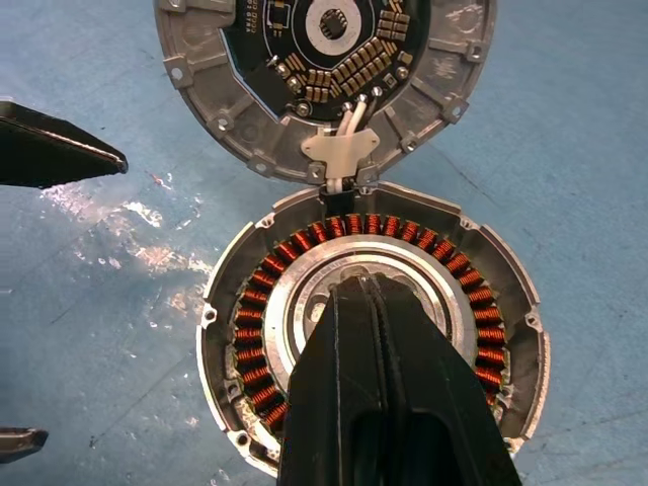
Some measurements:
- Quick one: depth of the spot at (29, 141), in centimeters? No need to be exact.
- Around 12 cm
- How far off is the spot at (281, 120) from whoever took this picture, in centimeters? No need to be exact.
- Around 12 cm
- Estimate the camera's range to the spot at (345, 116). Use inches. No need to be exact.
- Around 5 in
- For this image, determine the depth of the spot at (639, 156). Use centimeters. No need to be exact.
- Around 17 cm
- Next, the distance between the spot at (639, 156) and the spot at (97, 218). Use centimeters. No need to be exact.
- Around 24 cm
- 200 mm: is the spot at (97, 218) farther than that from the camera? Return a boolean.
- False
